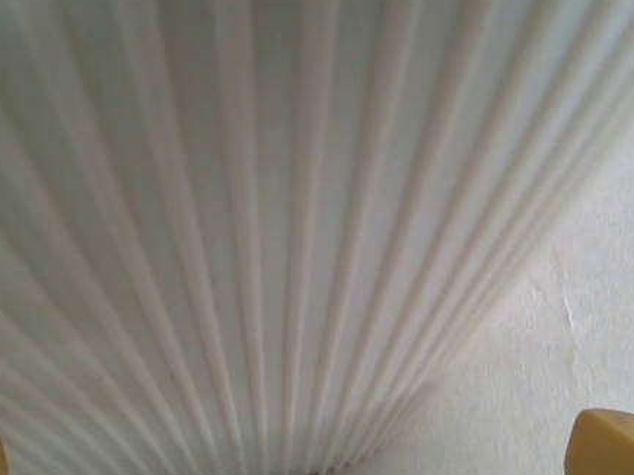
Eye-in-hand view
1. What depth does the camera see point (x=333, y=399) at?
11.3 cm.
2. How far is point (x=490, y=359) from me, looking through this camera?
18.0 cm.
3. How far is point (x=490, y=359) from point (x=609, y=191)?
9.3 cm.
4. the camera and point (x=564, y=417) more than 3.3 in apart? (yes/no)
Yes.
